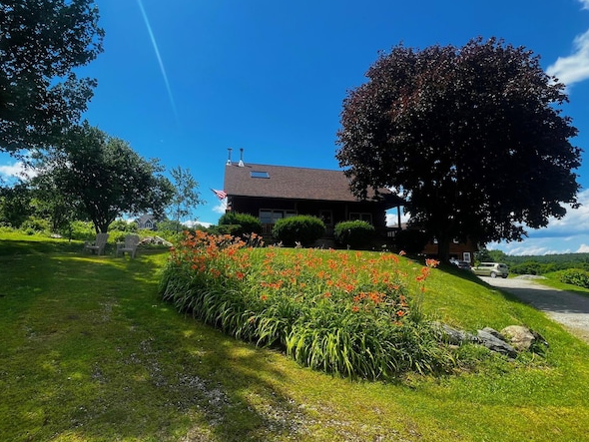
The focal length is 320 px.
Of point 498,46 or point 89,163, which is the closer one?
point 498,46

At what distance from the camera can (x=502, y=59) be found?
1467 cm

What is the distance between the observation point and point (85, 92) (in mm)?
14393

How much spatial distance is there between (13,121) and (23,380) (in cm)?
1345

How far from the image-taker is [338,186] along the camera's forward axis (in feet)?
81.0

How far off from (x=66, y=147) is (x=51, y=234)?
49.5 feet

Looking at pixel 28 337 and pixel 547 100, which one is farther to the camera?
pixel 547 100

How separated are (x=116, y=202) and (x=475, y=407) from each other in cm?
2282

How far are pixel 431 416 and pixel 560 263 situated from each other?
44321 millimetres

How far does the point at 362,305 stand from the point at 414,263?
342 inches

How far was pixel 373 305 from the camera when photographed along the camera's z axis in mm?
5167

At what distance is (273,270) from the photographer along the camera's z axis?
245 inches

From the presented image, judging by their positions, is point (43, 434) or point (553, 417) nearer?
point (43, 434)

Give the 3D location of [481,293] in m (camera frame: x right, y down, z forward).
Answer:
(6.08, 2.37, 10.48)

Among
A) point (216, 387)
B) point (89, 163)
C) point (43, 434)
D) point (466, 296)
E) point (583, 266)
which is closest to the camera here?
point (43, 434)

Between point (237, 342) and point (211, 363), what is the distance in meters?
0.84

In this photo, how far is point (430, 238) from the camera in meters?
18.6

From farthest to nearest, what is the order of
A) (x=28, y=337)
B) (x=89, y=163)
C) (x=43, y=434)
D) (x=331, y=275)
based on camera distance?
(x=89, y=163) → (x=331, y=275) → (x=28, y=337) → (x=43, y=434)

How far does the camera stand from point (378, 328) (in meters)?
4.75

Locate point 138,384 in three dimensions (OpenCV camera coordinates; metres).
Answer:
(-1.61, 1.69, 3.27)

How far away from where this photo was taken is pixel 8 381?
3085 mm

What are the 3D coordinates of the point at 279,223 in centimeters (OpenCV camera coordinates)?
(-85, 17, 1729)

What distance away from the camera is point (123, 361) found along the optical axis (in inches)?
146
